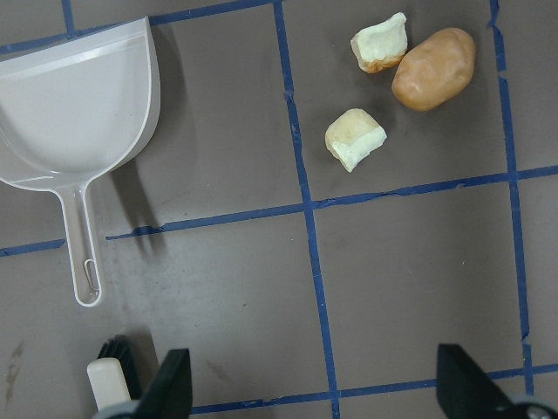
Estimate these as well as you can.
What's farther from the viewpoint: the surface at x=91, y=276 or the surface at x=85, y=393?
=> the surface at x=85, y=393
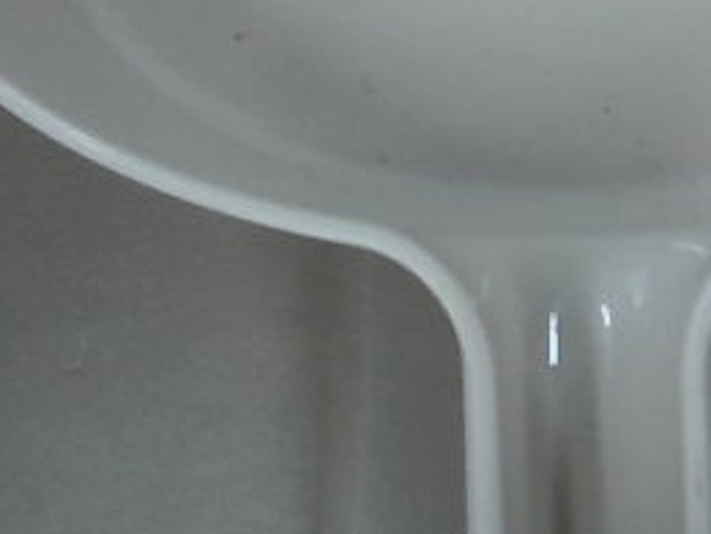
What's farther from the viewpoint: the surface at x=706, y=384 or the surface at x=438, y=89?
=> the surface at x=438, y=89
